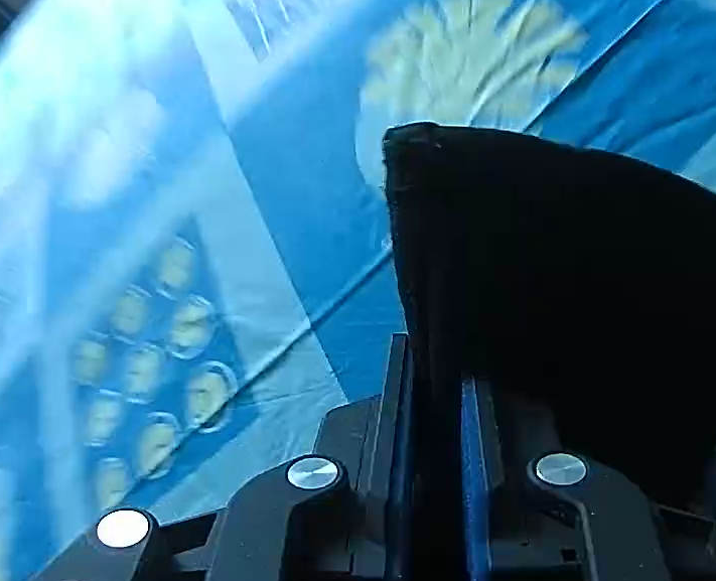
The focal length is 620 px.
camera range to the spot at x=114, y=267:
15.9 inches.
camera range to the black pants at x=571, y=288:
4.3 inches.
camera range to the spot at x=228, y=332:
12.0 inches.
camera range to the spot at x=0, y=67:
43.4 inches.
